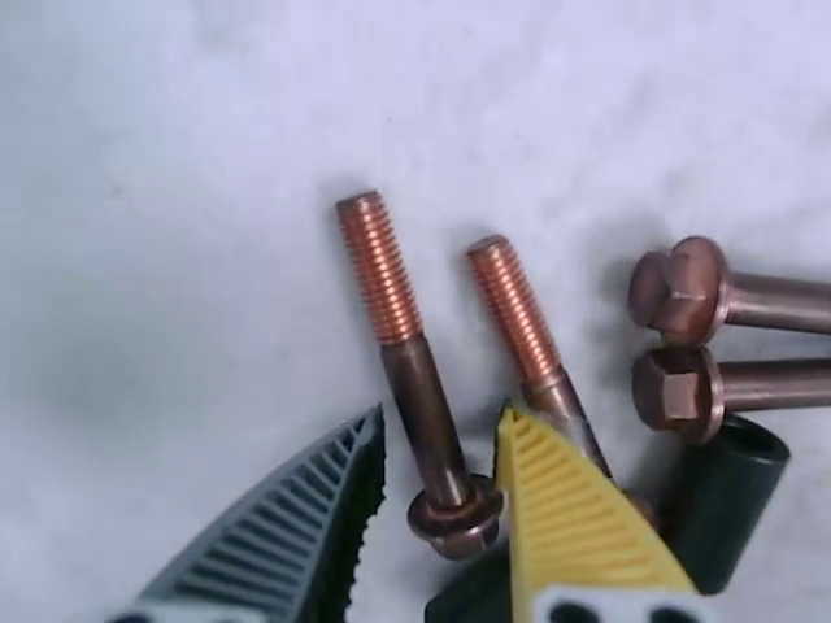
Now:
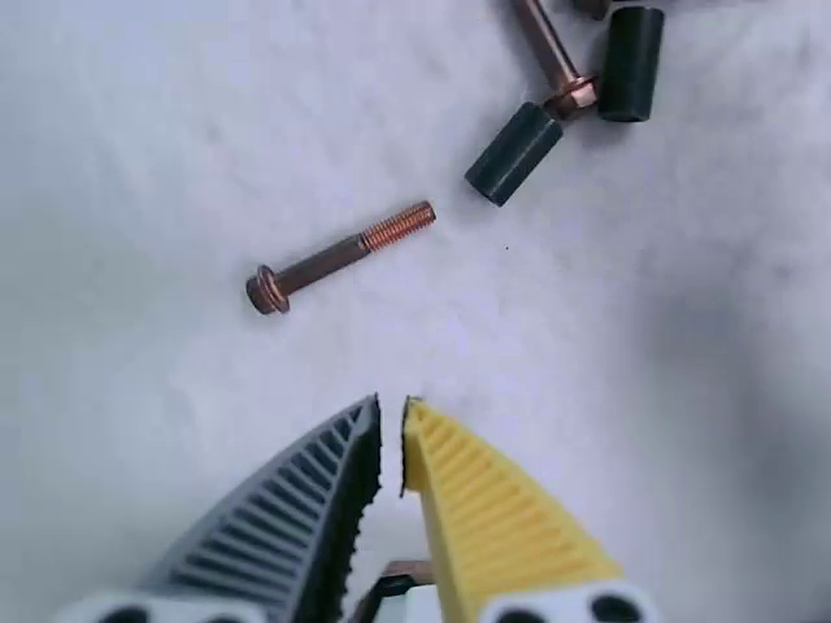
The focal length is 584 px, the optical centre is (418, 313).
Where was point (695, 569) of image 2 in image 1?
out of view
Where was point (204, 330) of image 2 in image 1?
out of view
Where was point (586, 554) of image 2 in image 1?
on the gripper
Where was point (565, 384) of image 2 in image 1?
out of view
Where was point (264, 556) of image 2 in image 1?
on the gripper
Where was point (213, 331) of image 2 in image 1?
out of view
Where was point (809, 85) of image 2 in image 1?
out of view
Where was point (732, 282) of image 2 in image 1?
out of view
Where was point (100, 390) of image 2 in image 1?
out of view
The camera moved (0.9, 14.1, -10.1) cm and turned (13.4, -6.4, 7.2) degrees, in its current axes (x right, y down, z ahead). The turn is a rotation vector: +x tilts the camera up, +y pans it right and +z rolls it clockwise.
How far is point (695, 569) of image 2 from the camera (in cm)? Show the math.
Same point in image 1: out of view, so can't triangulate
Estimated depth ~ 24.5 cm
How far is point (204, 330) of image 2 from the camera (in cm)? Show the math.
Same point in image 1: out of view, so can't triangulate
Estimated depth ~ 25.2 cm
